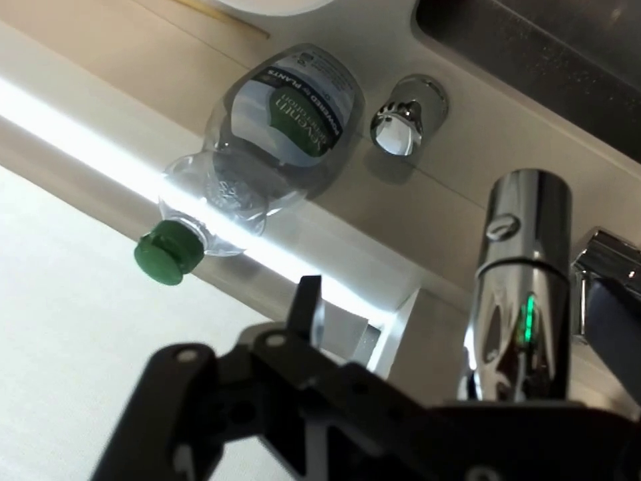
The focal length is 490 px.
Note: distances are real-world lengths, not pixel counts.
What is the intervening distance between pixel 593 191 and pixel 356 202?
190 millimetres

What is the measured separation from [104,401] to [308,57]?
0.292m

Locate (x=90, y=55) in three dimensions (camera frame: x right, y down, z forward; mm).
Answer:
(-172, -139, 385)

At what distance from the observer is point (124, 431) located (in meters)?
0.089

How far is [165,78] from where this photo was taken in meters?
0.396

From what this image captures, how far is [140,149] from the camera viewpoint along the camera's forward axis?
41.0 centimetres

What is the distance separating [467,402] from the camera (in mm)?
97

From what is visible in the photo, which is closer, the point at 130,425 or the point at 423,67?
the point at 130,425

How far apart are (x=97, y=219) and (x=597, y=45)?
0.485 metres

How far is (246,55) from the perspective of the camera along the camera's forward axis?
1.384 feet

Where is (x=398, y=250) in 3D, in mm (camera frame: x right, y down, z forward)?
(60, 8, 368)

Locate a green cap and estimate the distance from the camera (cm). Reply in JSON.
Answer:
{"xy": [168, 252], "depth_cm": 25.6}

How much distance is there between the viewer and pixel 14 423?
345 mm

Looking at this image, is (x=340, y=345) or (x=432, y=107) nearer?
(x=432, y=107)

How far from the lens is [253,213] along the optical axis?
0.295m

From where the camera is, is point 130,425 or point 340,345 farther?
point 340,345

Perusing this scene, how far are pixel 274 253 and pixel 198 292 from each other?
0.221ft

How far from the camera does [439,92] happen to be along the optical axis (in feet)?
1.203
